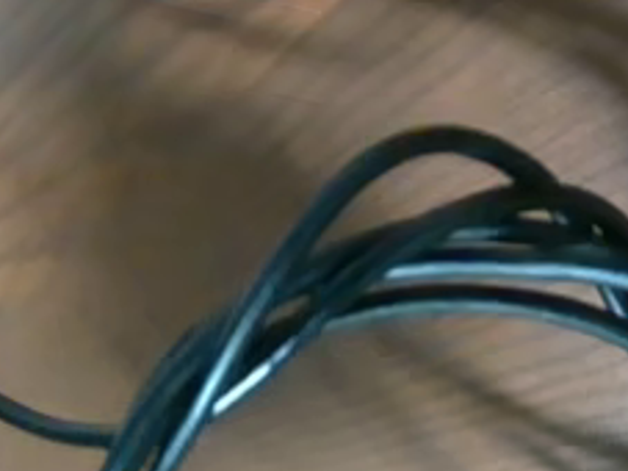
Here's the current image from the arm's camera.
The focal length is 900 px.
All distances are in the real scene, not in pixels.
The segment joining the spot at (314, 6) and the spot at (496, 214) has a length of 8.1 centimeters.
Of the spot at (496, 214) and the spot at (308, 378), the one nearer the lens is the spot at (496, 214).
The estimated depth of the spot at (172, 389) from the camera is 13.2 centimeters.
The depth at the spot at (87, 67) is 26.6 centimeters.
